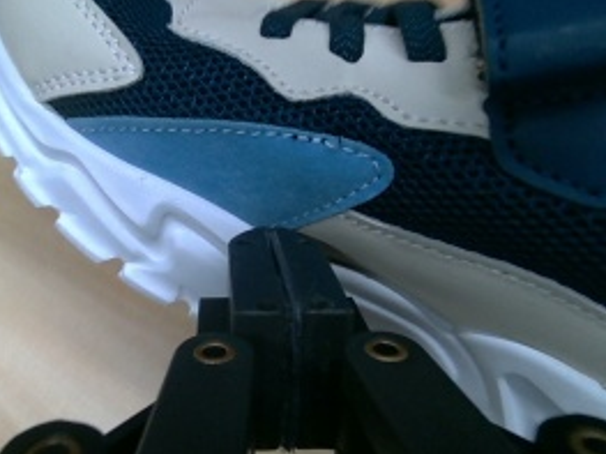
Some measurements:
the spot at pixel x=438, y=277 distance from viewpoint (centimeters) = 10.2
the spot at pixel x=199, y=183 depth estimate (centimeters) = 10.8
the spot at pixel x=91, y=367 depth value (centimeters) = 16.2
